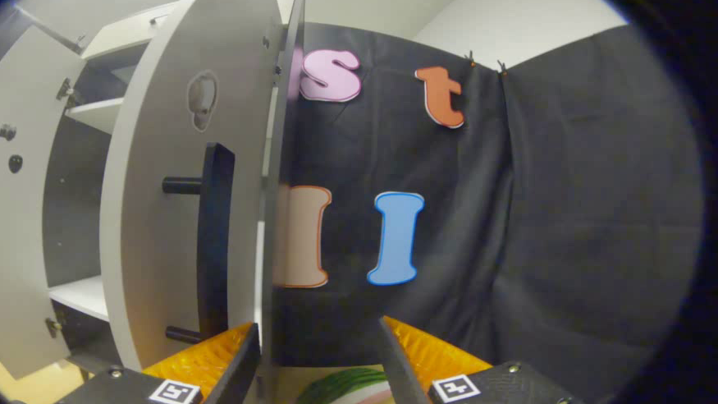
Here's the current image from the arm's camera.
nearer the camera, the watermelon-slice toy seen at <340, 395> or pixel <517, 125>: watermelon-slice toy seen at <340, 395>
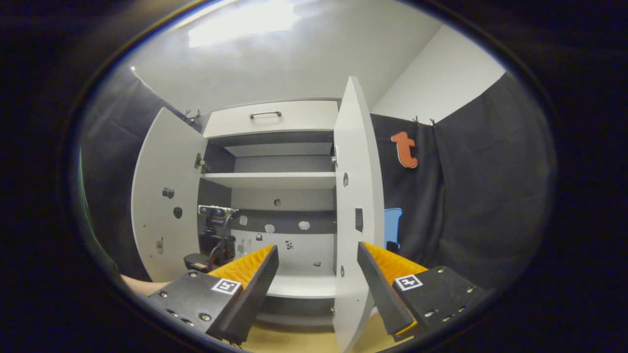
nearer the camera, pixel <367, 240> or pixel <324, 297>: pixel <367, 240>
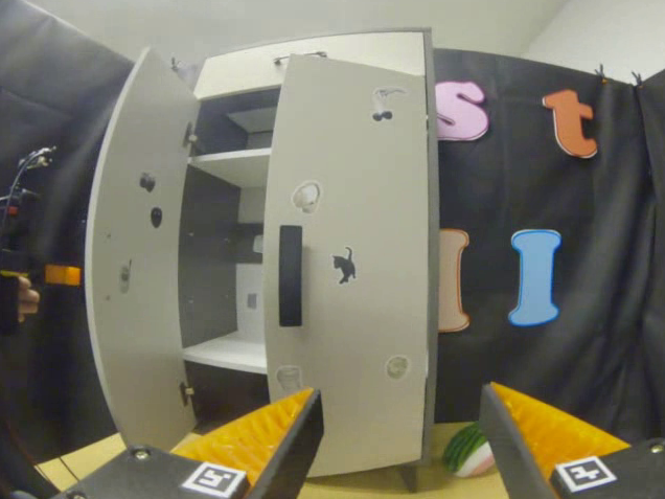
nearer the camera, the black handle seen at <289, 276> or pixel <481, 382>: black handle seen at <289, 276>
